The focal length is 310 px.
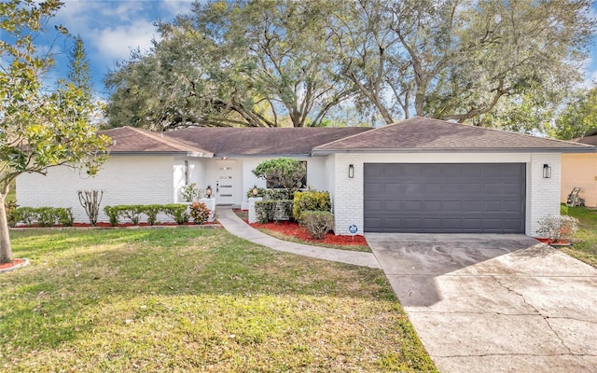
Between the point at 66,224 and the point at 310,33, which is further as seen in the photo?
the point at 310,33

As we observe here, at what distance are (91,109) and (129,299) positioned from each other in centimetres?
444

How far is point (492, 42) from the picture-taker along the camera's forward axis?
61.8 ft

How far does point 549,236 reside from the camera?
867cm

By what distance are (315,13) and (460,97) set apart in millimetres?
10547

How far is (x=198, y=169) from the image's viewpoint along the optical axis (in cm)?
1449

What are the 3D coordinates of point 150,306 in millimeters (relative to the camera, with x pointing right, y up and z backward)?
(-2159, -1750, -4590)

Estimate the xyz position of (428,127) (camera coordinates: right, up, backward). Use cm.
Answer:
(441, 201, -1066)

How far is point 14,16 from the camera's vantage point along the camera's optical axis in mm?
6297

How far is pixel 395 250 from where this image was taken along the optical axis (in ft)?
25.5

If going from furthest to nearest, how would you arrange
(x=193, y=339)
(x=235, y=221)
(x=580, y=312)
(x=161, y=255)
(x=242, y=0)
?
1. (x=242, y=0)
2. (x=235, y=221)
3. (x=161, y=255)
4. (x=580, y=312)
5. (x=193, y=339)

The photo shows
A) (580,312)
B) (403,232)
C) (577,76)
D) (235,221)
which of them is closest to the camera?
(580,312)

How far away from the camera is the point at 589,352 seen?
3.50 meters

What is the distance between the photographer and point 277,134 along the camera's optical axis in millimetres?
17484

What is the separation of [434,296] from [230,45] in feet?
66.2

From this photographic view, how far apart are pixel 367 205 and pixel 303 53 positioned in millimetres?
15231

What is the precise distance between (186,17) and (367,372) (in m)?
24.7

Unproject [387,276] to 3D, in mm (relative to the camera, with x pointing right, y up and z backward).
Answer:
(1678, -1696, -5922)

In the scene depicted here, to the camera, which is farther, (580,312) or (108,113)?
(108,113)

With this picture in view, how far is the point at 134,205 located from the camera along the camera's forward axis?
10.7m

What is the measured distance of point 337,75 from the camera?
70.8 feet

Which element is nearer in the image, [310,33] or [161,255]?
[161,255]

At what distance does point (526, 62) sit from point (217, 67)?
18121mm
